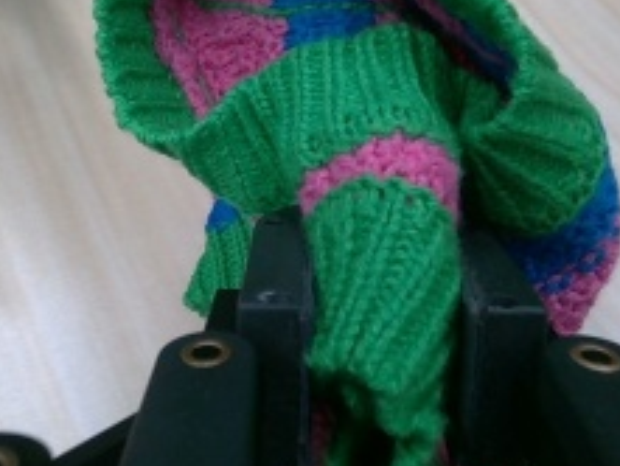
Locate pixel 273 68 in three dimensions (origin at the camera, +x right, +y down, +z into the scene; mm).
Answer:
(-6, -25, 93)

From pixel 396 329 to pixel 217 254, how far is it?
58 mm

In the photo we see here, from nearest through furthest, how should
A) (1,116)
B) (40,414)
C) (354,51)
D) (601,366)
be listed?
(601,366) → (354,51) → (40,414) → (1,116)

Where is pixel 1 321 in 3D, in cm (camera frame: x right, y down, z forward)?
(-11.9, 3.4, 23.6)

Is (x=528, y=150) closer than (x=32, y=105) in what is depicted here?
Yes

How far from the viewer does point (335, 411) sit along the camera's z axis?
0.081 meters

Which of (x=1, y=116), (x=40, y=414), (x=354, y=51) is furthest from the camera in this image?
(x=1, y=116)

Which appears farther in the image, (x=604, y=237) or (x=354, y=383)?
(x=604, y=237)

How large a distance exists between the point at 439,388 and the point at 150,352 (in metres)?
0.171

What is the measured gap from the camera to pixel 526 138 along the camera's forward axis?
8.5 centimetres

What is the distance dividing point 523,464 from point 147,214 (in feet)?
0.663

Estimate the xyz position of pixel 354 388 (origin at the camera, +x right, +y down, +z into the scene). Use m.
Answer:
(0.006, 0.019, 0.076)

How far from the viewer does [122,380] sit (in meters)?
0.226

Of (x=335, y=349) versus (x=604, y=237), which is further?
(x=604, y=237)

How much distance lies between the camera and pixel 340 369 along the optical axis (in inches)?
2.91

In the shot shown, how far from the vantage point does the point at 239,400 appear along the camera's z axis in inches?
2.45

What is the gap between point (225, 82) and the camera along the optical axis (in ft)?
0.329

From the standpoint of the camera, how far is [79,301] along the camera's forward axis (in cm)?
23.8

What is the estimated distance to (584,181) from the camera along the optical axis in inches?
3.48

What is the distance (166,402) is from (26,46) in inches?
11.17

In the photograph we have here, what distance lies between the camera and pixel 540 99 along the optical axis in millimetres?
83

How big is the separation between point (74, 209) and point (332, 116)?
19.6 centimetres
